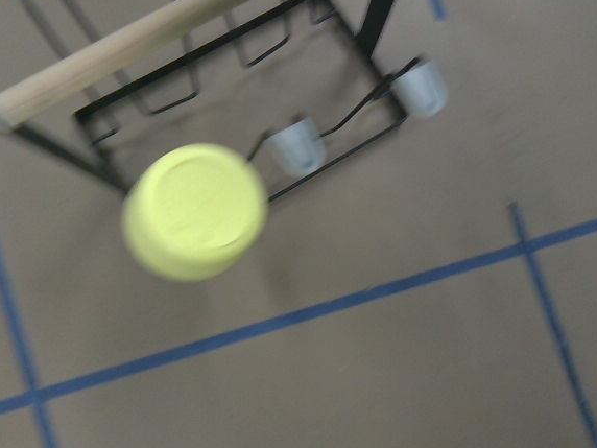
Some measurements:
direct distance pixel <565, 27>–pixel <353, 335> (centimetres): 32.4
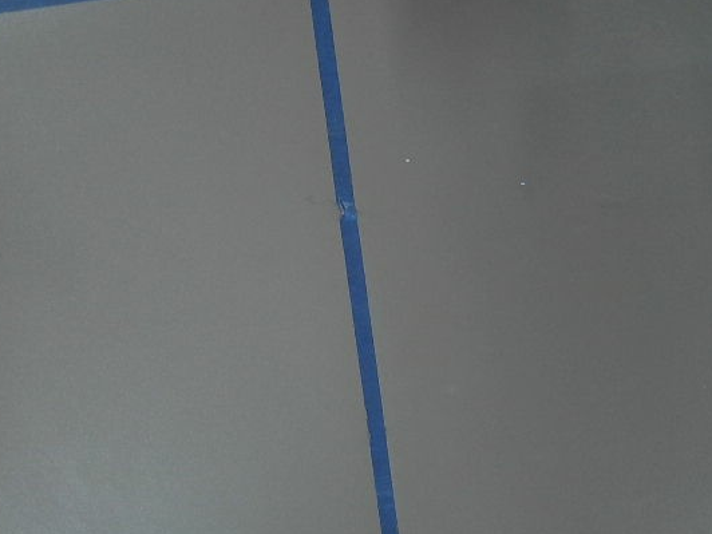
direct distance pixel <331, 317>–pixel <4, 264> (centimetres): 18.8
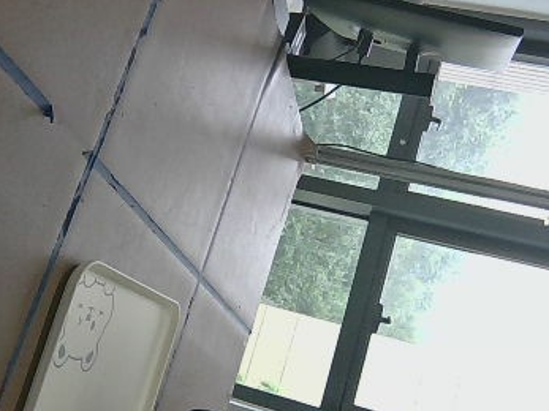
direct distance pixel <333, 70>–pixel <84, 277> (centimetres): 74.6
